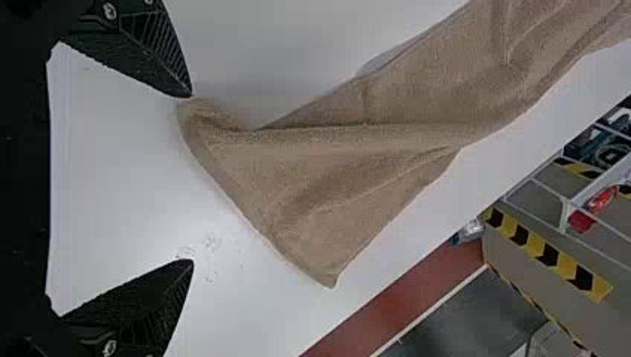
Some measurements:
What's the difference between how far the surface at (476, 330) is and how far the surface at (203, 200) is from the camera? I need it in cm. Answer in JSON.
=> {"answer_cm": 344}
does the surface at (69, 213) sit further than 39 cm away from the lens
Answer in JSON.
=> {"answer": false}
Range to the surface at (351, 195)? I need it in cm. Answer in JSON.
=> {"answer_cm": 38}
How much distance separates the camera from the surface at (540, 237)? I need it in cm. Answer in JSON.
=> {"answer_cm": 198}
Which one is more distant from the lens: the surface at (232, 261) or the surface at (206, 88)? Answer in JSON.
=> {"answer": "surface at (232, 261)"}
